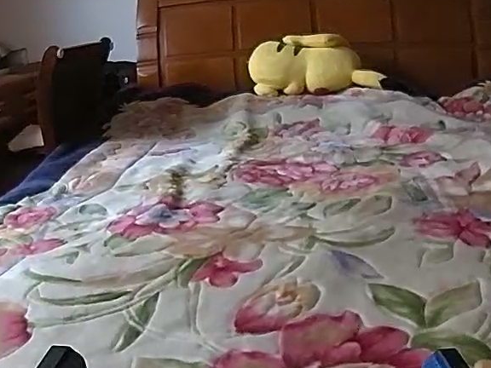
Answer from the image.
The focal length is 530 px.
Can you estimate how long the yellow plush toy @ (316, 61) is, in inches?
around 15 inches
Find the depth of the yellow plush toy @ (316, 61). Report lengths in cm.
around 169 centimeters
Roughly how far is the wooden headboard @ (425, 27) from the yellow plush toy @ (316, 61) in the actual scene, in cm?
around 49 centimeters
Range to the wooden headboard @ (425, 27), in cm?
around 182 centimeters
